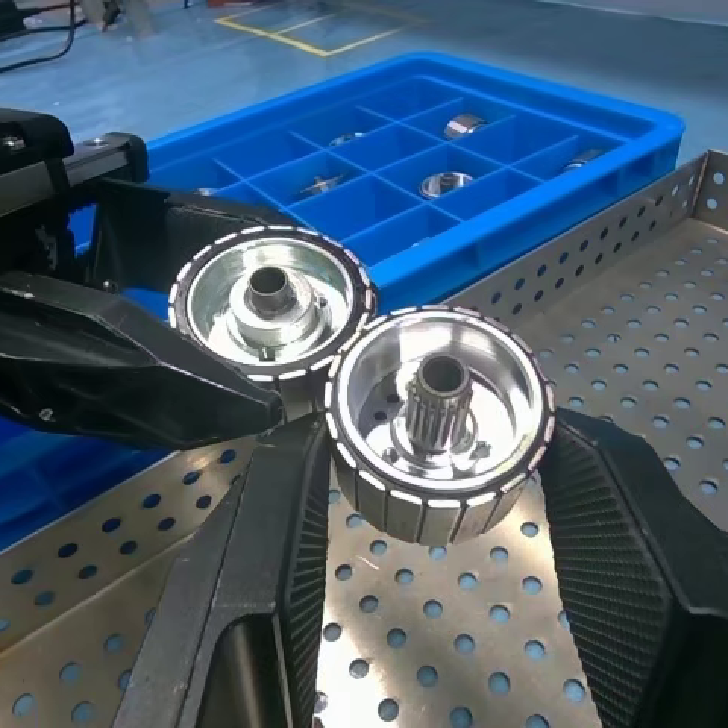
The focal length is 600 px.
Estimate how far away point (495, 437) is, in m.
0.099
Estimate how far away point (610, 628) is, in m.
0.072
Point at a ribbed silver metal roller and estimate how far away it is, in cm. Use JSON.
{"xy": [437, 398], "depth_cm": 9.0}
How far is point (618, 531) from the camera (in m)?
0.070
